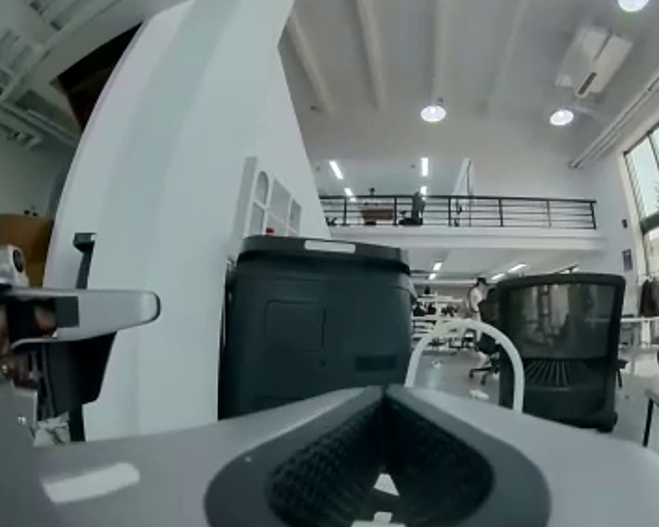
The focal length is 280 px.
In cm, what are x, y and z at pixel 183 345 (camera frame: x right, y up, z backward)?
(-31.6, -17.4, -58.2)

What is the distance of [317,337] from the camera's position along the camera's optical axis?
0.73m

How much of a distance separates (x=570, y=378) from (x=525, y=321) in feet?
0.96

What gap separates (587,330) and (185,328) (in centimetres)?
122.7

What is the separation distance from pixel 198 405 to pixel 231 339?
198 mm

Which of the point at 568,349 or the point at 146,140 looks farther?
the point at 568,349

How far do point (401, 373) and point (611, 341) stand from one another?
815mm

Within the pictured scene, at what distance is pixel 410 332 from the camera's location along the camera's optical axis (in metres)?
0.80

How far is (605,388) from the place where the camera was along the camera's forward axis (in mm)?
683

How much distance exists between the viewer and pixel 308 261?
74.9cm

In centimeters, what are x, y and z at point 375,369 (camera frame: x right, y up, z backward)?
(11.6, -28.7, -72.9)

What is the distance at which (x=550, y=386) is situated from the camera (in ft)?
2.68

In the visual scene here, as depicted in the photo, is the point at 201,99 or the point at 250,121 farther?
the point at 250,121

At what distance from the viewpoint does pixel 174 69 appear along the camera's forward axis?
0.59 meters

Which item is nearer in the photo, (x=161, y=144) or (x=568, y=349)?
(x=161, y=144)

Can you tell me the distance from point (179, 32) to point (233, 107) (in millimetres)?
307

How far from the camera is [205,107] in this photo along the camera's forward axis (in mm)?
581

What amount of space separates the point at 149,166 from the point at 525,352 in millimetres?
1303

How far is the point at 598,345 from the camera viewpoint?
71.9cm

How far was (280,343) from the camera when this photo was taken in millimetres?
730

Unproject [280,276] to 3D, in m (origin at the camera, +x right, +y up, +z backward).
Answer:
(-0.131, -0.035, -0.755)
